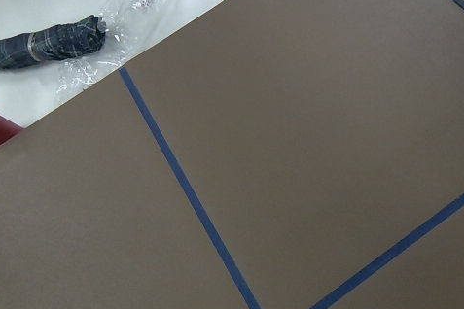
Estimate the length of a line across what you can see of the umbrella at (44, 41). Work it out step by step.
Physical size ≈ 4.9 cm
Edges: (42, 31), (50, 60)
Size in the image = √((50 − 42)² + (60 − 31)²) = 30 px
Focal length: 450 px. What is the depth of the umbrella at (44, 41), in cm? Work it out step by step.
Depth = focal length × physical size ÷ size in the image = 450 × 4.9 ÷ 30 = 73.5 cm
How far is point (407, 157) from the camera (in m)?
0.50
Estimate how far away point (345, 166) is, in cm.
50.5
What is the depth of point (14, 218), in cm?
55.0
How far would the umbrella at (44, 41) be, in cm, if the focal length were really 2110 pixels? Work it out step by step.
Depth = focal length × physical size ÷ size in the image = 2110 × 4.9 ÷ 30 = 344.6 cm
